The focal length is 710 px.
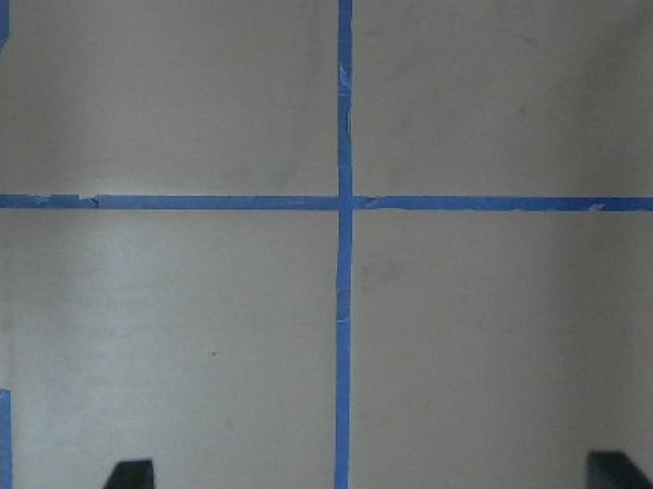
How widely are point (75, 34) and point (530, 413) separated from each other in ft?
1.392

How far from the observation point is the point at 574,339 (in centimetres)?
51.4

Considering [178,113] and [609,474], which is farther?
[178,113]

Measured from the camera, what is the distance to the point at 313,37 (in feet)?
1.616

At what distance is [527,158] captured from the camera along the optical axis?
0.501m

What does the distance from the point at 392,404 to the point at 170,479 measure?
6.73 inches

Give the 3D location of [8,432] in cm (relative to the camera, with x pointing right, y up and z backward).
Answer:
(-23.3, -13.7, -51.8)

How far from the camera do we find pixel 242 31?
492mm

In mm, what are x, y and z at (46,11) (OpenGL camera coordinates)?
(-198, 165, -489)

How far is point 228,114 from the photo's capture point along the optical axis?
19.57 inches

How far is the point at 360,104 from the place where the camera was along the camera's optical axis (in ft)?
1.630

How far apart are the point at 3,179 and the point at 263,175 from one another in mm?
186

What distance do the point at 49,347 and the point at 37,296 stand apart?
0.038 m

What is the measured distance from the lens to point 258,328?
512mm

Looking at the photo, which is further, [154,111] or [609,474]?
[154,111]

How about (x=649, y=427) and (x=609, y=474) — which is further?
(x=649, y=427)

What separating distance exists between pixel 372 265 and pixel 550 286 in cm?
12.8

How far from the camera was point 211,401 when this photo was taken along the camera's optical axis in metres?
0.517

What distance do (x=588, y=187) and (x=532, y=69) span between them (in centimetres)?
9.3

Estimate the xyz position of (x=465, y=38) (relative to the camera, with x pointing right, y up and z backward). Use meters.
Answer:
(0.098, 0.145, -0.493)

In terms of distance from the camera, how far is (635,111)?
499mm
